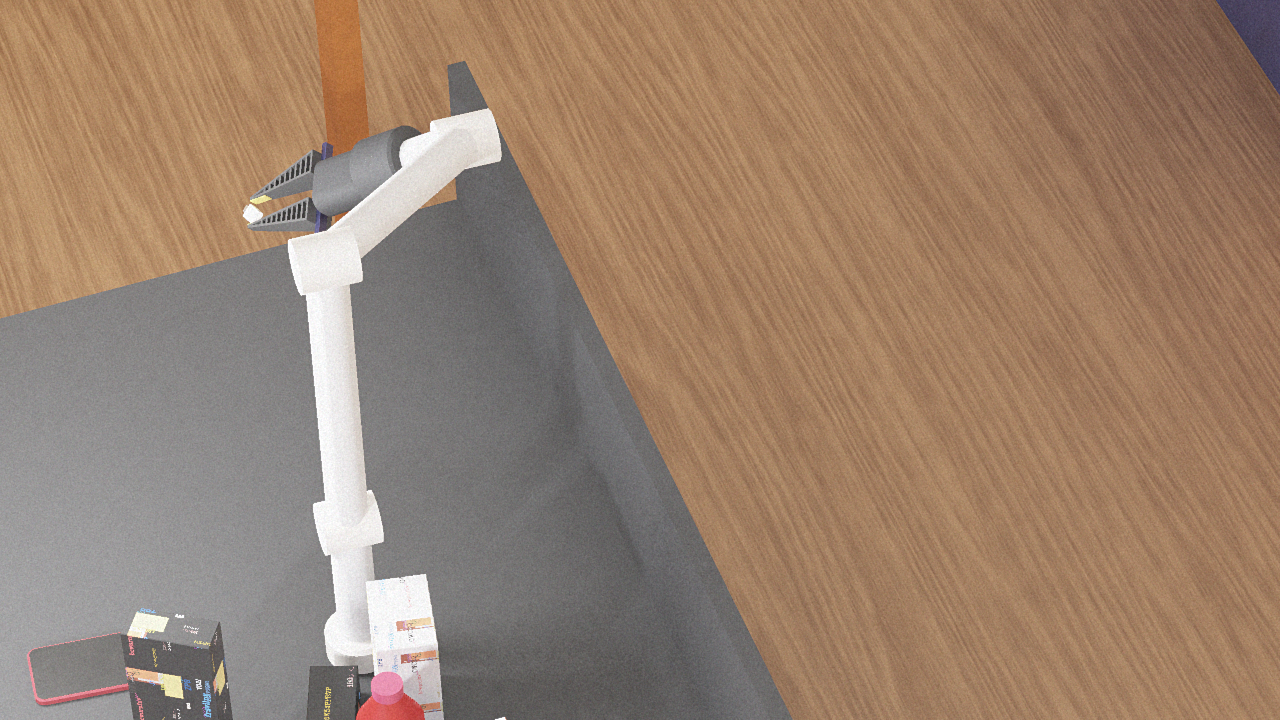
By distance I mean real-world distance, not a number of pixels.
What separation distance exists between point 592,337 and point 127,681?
0.57 metres

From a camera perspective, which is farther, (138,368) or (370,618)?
(138,368)

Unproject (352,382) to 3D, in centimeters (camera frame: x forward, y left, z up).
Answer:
(447.9, 26.7, -2.1)

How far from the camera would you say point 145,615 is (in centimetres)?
457.0

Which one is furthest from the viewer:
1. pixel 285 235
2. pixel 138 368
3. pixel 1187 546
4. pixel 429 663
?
pixel 285 235

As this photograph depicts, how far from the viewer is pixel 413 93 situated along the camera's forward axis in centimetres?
624.1

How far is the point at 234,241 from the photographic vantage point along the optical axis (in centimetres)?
605.6

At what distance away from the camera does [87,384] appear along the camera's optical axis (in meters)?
5.05

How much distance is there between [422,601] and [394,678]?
12.0 centimetres

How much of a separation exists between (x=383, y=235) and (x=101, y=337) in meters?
0.74

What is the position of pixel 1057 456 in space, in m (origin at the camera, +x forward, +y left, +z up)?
(5.764, -0.499, -0.115)

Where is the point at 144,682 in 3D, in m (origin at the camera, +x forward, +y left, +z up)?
(4.599, 0.473, -0.308)

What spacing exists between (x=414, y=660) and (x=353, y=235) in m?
0.47

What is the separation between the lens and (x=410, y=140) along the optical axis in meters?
4.67

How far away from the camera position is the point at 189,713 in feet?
15.15

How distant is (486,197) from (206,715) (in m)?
0.74

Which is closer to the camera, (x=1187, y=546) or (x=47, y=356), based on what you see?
(x=47, y=356)

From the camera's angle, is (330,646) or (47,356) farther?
(47,356)

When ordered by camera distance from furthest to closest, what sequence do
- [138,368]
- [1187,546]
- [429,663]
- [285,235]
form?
[285,235]
[1187,546]
[138,368]
[429,663]

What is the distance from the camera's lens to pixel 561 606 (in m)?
4.81

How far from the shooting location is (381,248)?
5178mm

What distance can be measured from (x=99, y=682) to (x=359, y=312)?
56.8 cm

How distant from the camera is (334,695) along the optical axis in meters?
4.68
